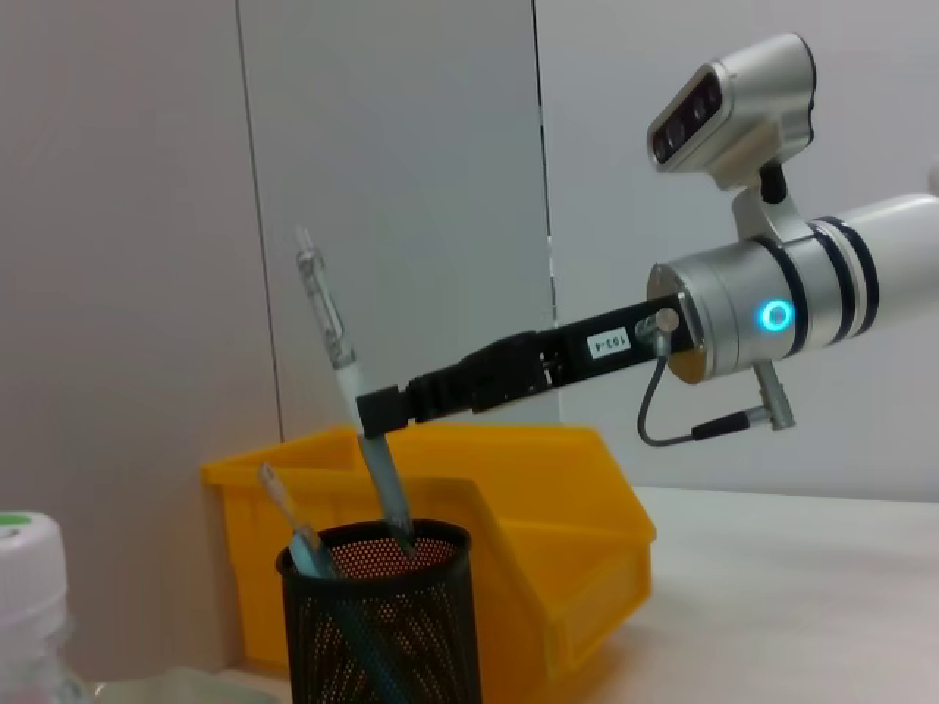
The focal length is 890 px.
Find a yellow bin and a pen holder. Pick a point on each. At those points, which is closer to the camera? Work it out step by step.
Yellow bin: pixel (559, 527), depth ≈ 53.4 cm
Pen holder: pixel (383, 634), depth ≈ 34.4 cm
Depths: 34.4 < 53.4
Answer: pen holder
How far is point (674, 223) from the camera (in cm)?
83.2
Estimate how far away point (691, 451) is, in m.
0.849
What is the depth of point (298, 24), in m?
0.592
